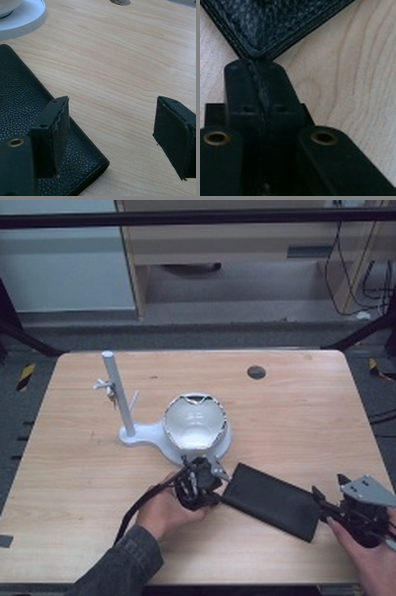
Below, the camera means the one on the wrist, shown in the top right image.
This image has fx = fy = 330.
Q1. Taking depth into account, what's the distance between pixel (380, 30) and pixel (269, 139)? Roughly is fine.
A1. Close to 7cm.

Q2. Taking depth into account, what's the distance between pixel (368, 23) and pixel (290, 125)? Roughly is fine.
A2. Close to 7cm.

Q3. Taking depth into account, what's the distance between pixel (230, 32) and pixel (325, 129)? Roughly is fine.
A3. Close to 5cm.

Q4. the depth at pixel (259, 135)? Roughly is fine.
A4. Looks like 8cm.

